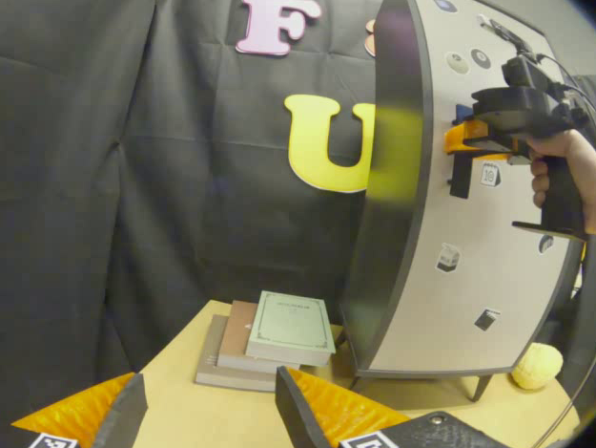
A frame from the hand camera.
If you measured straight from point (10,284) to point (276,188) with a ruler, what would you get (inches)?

around 34.2 in

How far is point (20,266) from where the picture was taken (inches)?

around 21.6 in

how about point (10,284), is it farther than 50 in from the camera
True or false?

false

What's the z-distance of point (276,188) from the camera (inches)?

around 38.2 in

